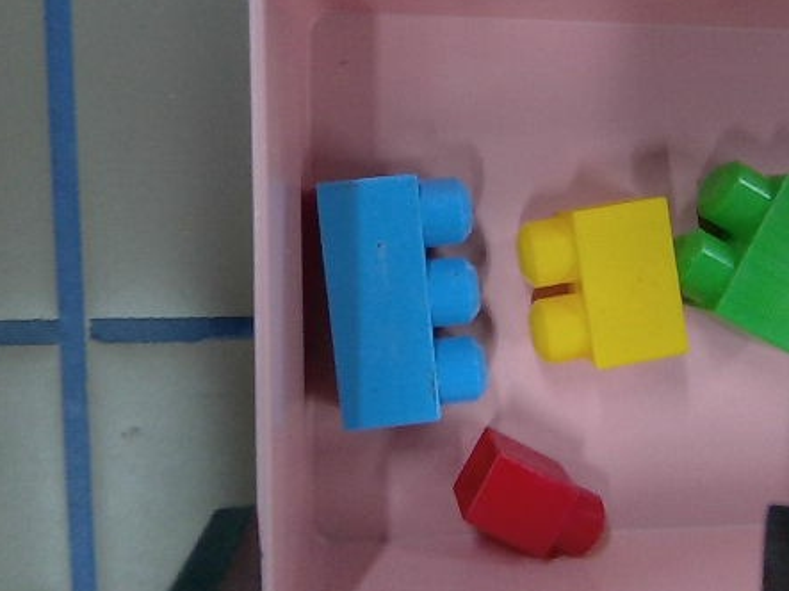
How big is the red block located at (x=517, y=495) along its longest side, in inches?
2.4 inches.
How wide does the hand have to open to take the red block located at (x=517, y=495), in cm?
3.8 centimetres.
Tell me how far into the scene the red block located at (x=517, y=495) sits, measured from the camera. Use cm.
32.3 centimetres.
